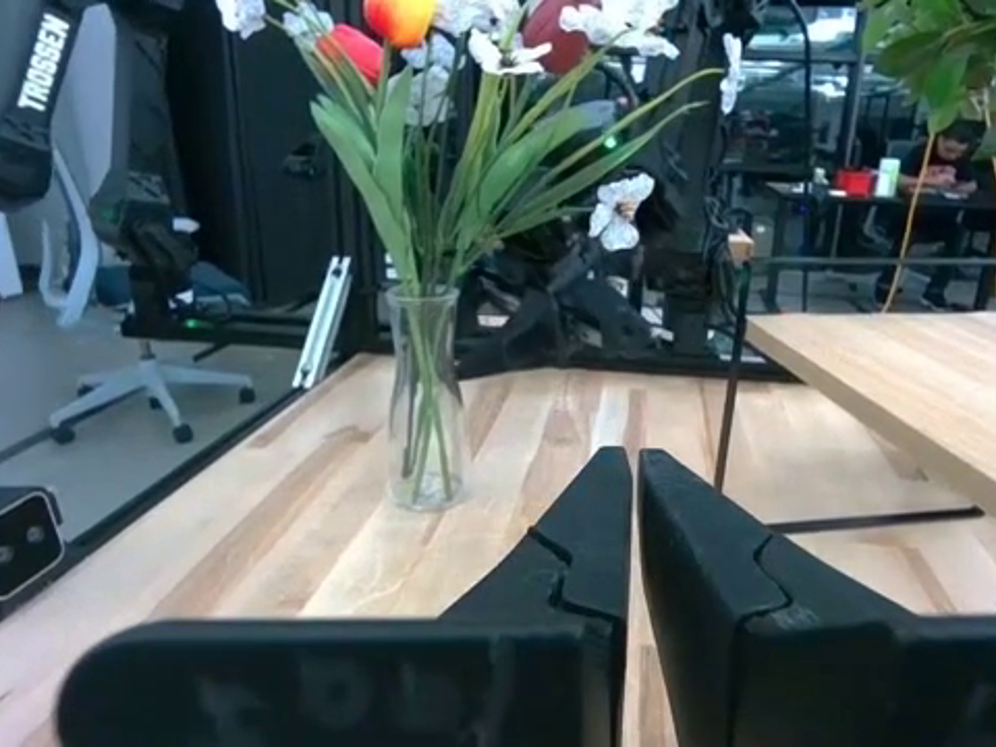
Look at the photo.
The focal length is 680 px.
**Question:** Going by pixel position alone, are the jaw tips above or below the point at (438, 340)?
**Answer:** below

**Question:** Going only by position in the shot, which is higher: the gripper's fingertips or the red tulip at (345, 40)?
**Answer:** the red tulip at (345, 40)

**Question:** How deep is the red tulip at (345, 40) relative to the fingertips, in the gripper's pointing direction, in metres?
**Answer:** about 0.302 metres

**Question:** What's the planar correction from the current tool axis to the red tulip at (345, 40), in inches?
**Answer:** 5.5 inches left and 3.7 inches up

